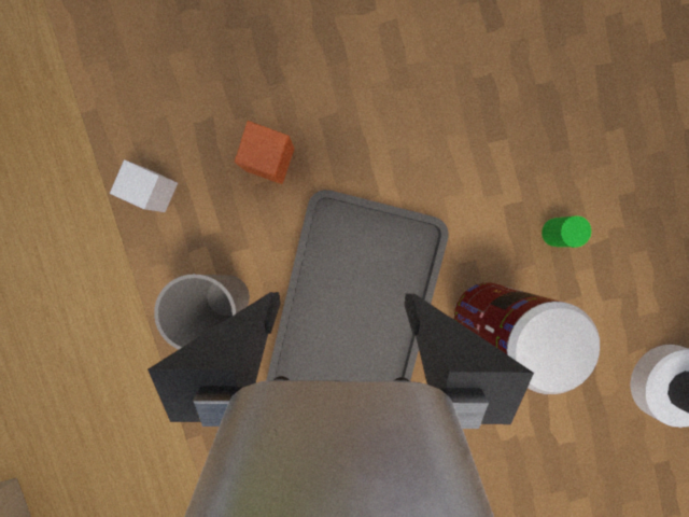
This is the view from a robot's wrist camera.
distance from the tray at (x=356, y=290) to the cube at (x=265, y=152) is roughly 17 centimetres
The range from the camera to the tray at (x=356, y=290) is 32 centimetres.
Measured from the camera, the block at (x=143, y=187) is 28 centimetres away.
The actual distance between the cap at (x=566, y=232) and the block at (x=143, y=187) is close to 42 centimetres.
Relative to the camera, the cup at (x=197, y=306) sits at a depth of 30 centimetres.
